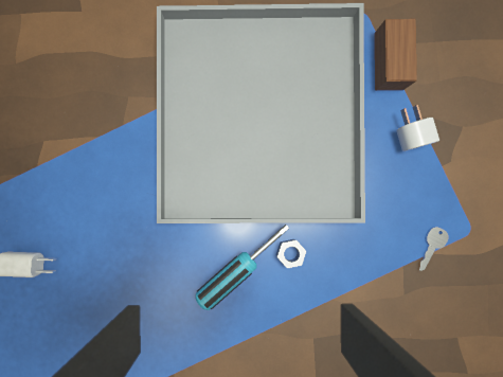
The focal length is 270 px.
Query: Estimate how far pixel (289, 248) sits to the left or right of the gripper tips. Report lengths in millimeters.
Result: right 54 millimeters
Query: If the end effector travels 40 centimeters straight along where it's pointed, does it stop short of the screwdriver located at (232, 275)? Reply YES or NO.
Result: NO
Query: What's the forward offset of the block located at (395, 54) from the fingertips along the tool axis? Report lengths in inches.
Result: about 6.0 inches
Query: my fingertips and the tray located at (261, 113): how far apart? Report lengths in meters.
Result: about 0.229 meters
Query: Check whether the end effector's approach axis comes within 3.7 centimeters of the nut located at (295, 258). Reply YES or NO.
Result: NO
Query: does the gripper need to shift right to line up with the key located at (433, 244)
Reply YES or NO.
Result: YES
